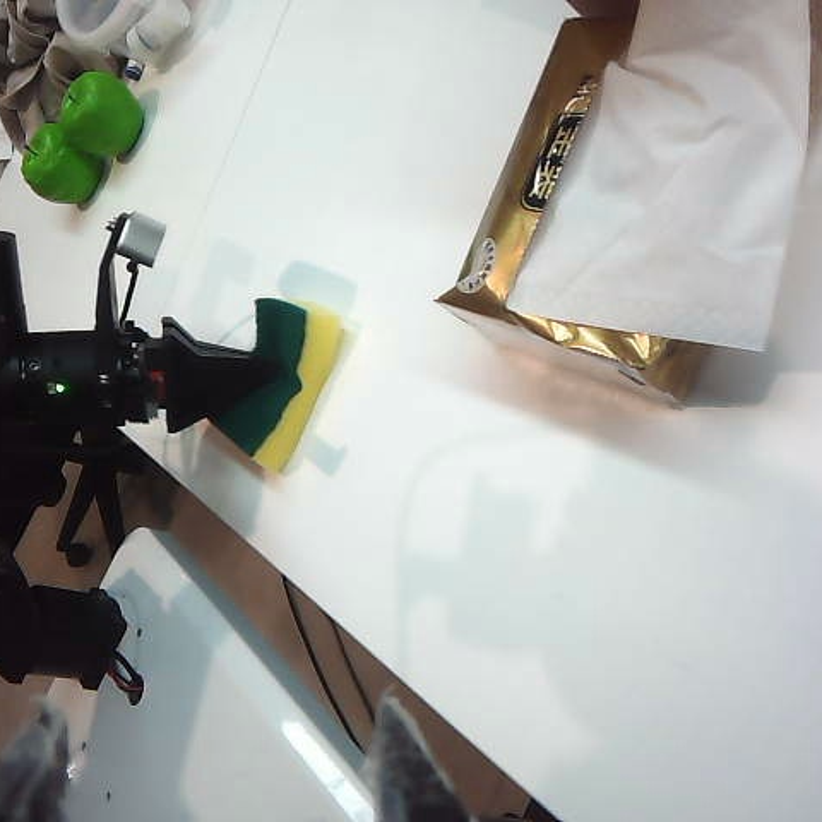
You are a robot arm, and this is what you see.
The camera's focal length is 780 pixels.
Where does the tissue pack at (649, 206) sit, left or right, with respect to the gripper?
Right.

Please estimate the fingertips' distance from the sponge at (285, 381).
Roughly 39.8 cm.

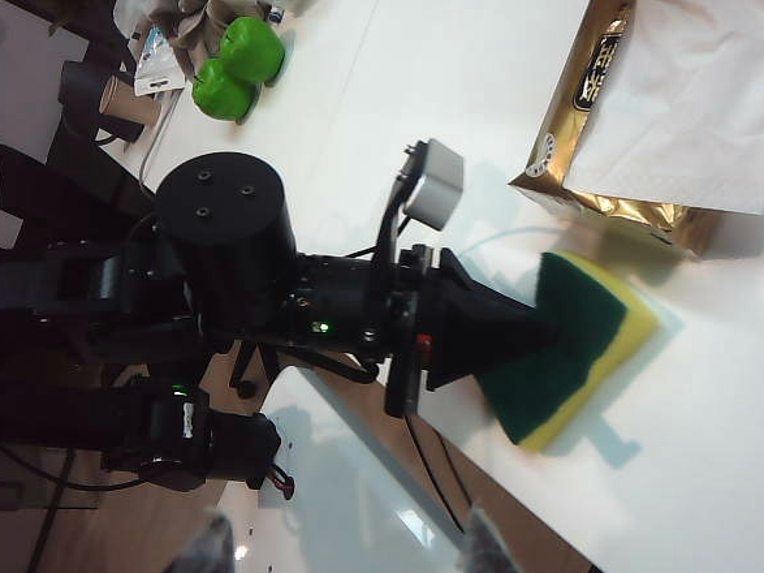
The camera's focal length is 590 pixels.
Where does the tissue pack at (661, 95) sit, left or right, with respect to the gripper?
Right.

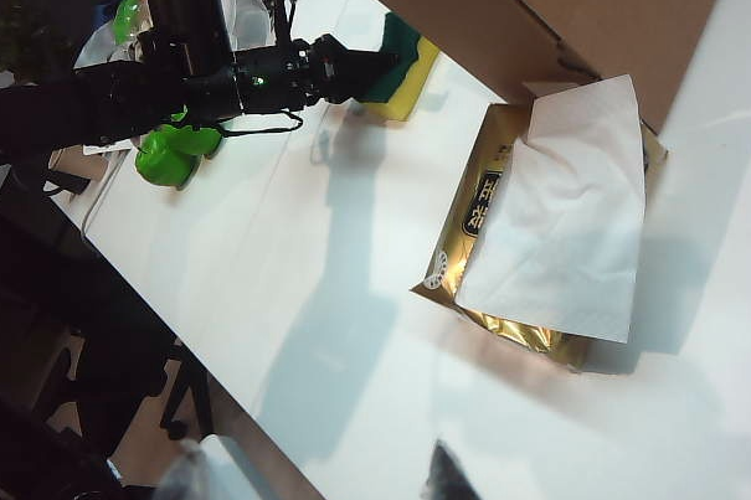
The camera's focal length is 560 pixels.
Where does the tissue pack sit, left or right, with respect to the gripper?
Right.

